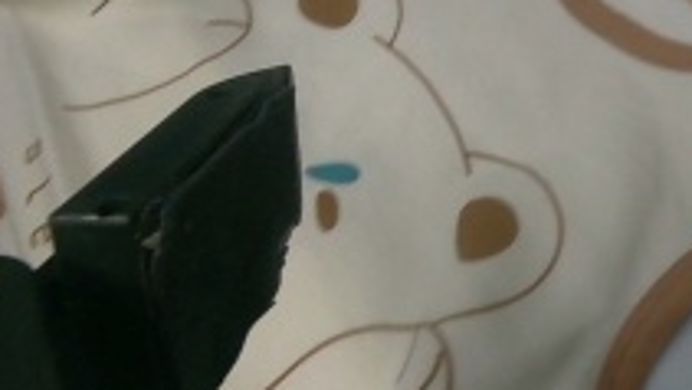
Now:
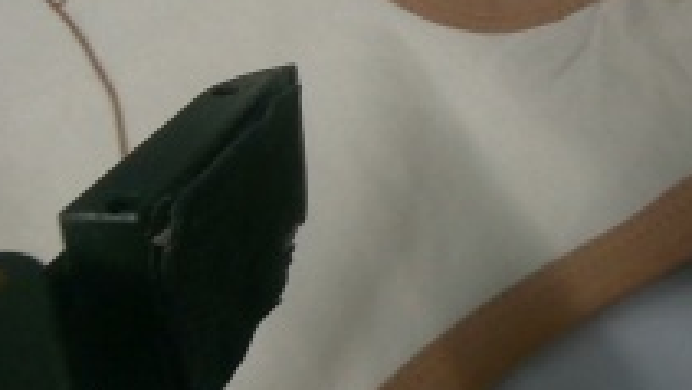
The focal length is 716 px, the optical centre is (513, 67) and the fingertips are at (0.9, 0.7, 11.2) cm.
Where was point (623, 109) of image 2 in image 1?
out of view
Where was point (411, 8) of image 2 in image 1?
[635, 55]
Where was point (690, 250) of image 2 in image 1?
out of view
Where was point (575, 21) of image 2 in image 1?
out of view
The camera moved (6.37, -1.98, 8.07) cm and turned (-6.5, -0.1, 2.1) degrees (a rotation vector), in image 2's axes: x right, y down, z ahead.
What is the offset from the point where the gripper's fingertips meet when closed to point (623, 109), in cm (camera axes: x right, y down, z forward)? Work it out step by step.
In image 1: out of view, so can't triangulate
Depth ≈ 14.4 cm
Right of the camera = (x - centre x) * depth / focal length = (623 - 513) * 14.4 / 716 = 2.2 cm
Down from the camera = (y - centre y) * depth / focal length = (109 - 67) * 14.4 / 716 = 0.8 cm
Offset = (right, down, depth) - fingertips = (2.2, 0.8, 14.4) - (0.9, 0.7, 11.2) = (1.3, 0.1, 3.2) cm
Would closing now pinch that exact spot? no
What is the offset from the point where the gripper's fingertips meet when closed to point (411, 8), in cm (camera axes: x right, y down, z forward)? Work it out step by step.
In image 1: (635, 55)
Lens distortion: small
Without the rotation = (635, 55) rotated by (6.5, 0.1, -2.1) degrees = (635, -31)
Parallax in x = 635 - 411 = 224 px
Pixels from centre = 635 - 513 = 122 px
Depth = (focal length * move right - pixels from centre * move ahead) / parallax = (716 * 6.37 - 122 * 8.07) / 224 = (4560.92 - 984.54) / 224 = 3576.38 / 224 = 16.0 cm
Right of the camera = (x - centre x) * depth / focal length = (411 - 513) * 16.0 / 716 = -2.3 cm
Down from the camera = (y - centre y) * depth / focal length = (8 - 67) * 16.0 / 716 = -1.3 cm
Offset = (right, down, depth) - fingertips = (-2.3, -1.3, 16.0) - (0.9, 0.7, 11.2) = (-3.2, -2.0, 4.8) cm
Would closing now pinch that exact spot? no
